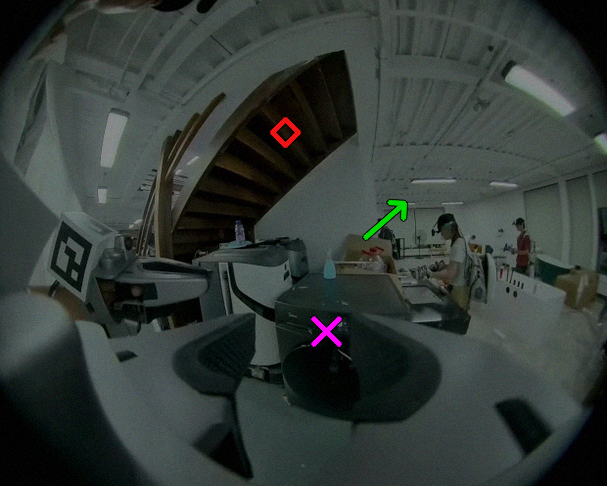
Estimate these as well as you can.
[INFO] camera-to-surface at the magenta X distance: 0.57 meters.
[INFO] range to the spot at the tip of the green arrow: 4.93 meters.
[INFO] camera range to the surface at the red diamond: 1.16 meters.
